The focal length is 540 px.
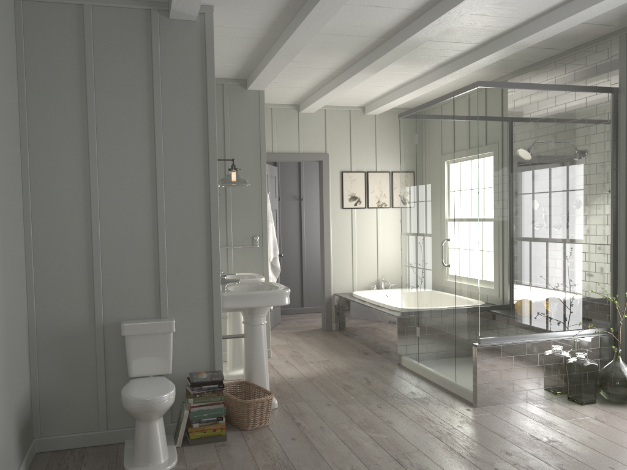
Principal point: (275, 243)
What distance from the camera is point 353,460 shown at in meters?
3.12

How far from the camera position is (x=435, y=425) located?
362 centimetres

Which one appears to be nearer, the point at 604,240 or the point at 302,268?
the point at 604,240

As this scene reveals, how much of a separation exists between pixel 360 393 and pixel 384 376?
1.75 ft

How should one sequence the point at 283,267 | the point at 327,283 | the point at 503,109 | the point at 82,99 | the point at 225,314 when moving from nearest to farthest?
the point at 82,99, the point at 503,109, the point at 225,314, the point at 327,283, the point at 283,267

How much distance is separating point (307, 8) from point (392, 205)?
383 centimetres

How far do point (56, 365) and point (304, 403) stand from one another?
181cm

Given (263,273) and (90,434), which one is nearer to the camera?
(90,434)

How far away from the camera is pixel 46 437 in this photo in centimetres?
333

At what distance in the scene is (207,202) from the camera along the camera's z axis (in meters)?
3.53

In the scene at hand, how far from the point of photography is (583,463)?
302 cm

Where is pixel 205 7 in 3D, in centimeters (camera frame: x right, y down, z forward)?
(-45, -151, 346)

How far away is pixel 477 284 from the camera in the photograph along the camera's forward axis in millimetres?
3960

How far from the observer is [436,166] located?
446 centimetres

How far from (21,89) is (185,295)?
159 cm

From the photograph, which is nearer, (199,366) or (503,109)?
(199,366)

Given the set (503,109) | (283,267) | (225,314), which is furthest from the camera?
(283,267)

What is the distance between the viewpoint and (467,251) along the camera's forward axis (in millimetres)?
4071

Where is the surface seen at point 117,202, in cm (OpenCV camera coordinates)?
(-99, -25, 339)

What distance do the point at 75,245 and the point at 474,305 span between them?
111 inches

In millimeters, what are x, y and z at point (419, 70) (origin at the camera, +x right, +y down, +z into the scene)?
(1364, -1641, 5136)

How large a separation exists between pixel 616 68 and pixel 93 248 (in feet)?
13.3

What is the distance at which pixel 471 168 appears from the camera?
157 inches
